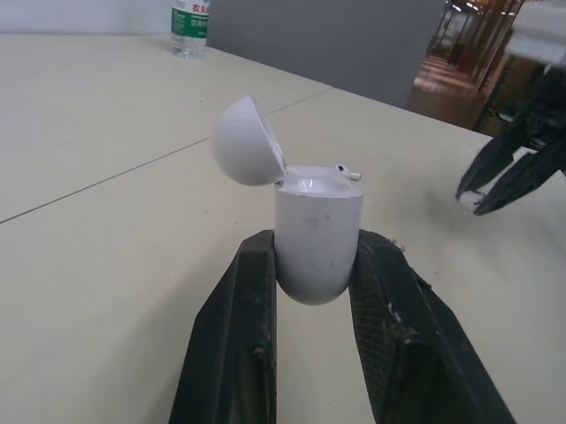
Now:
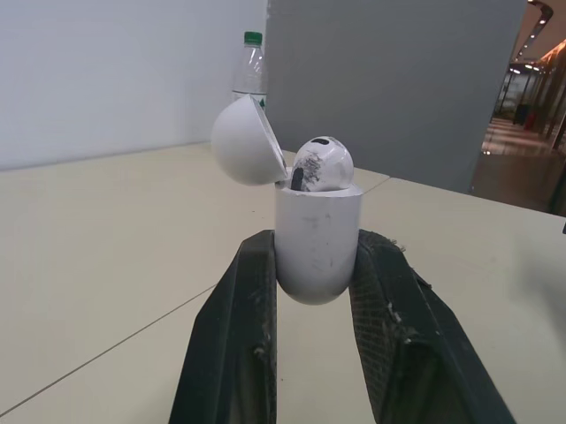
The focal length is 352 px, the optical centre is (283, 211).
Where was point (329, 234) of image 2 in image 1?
moved
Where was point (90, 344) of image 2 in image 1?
[42, 195]
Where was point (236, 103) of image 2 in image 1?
moved
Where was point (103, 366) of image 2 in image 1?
[59, 210]
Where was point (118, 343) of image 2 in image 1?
[72, 195]
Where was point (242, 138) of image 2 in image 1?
moved
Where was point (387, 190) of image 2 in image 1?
[329, 99]
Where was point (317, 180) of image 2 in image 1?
moved
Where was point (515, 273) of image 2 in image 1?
[432, 168]
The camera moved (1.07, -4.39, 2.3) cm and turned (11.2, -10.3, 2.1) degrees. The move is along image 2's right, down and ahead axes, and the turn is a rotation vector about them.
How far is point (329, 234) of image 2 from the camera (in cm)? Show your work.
Same point in image 1: it moved, so can't triangulate
Estimated depth ≈ 7.6 cm
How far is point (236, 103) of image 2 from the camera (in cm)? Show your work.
Same point in image 1: it moved, so can't triangulate
Estimated depth ≈ 7.9 cm
